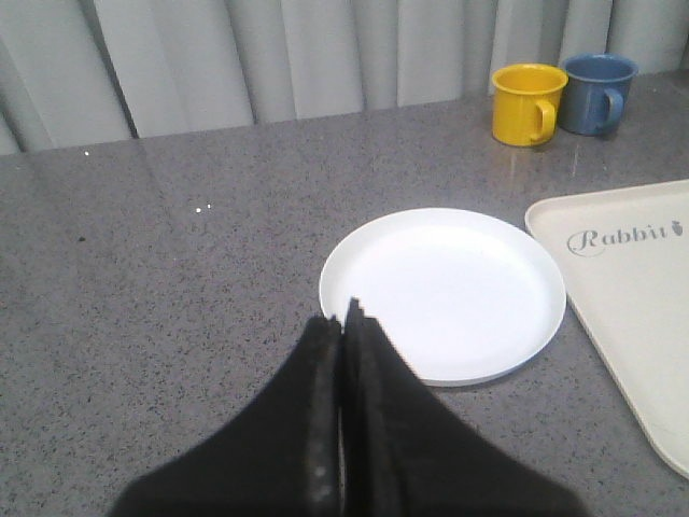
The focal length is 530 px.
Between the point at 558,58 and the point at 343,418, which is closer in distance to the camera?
the point at 343,418

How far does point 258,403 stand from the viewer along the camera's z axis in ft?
0.252

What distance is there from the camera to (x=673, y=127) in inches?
22.92

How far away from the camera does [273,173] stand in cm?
58.8

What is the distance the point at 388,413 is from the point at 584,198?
0.461 m

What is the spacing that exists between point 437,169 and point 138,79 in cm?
37.0

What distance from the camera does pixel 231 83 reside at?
25.44 inches

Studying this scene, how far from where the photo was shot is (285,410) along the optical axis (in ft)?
0.244

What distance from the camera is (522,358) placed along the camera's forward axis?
357 millimetres

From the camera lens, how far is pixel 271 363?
38.4 cm

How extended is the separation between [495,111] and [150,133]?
42.7 cm

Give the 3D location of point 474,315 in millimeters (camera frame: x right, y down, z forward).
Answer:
(98, 61, 402)

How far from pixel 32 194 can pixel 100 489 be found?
0.400 meters

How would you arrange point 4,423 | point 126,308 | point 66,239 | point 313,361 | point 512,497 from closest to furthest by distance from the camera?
1. point 512,497
2. point 313,361
3. point 4,423
4. point 126,308
5. point 66,239

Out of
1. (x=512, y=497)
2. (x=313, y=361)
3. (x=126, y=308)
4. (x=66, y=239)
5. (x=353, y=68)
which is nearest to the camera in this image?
(x=512, y=497)

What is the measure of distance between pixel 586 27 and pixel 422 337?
48.7 cm

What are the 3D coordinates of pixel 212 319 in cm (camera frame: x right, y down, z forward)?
(-10.6, 6.8, 42.4)

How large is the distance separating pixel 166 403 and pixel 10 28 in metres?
0.473

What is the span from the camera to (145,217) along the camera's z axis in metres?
0.547

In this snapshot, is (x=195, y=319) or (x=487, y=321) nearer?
(x=487, y=321)

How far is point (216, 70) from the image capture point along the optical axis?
63.4 centimetres

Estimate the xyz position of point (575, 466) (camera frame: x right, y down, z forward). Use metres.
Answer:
(0.132, 0.133, 0.306)

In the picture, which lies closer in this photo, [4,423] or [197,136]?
[4,423]
